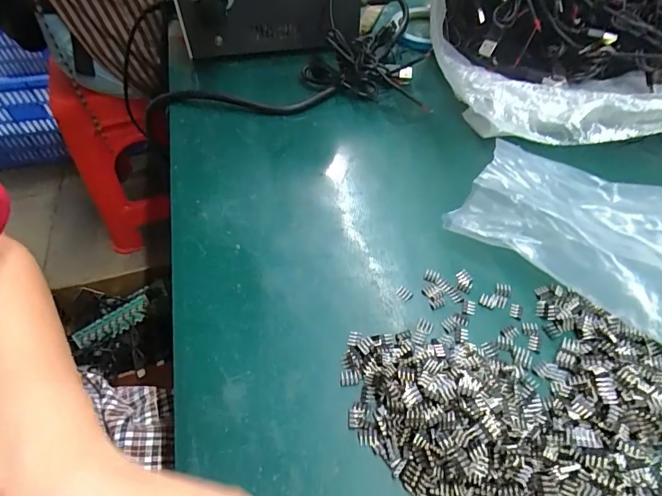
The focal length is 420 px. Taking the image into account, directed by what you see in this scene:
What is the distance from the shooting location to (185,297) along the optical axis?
27.4 cm

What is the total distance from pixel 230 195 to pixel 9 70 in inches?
57.77

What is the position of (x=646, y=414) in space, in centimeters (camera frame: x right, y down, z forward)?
(16.4, 8.6, 21.1)

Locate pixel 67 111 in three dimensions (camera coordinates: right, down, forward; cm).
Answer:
(-53.9, -27.9, 87.5)

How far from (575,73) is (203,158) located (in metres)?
0.36

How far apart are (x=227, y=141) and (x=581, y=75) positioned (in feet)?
1.14

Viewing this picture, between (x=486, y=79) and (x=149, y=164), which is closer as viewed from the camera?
(x=486, y=79)

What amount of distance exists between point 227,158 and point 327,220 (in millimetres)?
111

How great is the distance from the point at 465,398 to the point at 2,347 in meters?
0.23

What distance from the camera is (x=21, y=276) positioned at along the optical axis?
0.25 meters

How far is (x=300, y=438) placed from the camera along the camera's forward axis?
219 millimetres

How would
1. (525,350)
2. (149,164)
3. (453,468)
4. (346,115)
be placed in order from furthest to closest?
(149,164) → (346,115) → (525,350) → (453,468)

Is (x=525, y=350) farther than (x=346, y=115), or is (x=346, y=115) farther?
(x=346, y=115)

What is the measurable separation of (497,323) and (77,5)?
0.82 m

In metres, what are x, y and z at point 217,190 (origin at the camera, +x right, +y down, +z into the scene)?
(-0.090, -0.046, 0.335)

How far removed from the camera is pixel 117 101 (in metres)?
0.87

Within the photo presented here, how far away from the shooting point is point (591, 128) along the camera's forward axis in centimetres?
32.7

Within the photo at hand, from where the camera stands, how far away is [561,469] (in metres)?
0.20

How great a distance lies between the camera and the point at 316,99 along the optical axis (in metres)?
0.41

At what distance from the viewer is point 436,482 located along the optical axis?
0.20 meters

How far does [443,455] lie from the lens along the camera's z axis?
0.20m

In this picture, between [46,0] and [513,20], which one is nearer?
[513,20]

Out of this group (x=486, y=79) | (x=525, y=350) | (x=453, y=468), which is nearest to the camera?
(x=453, y=468)
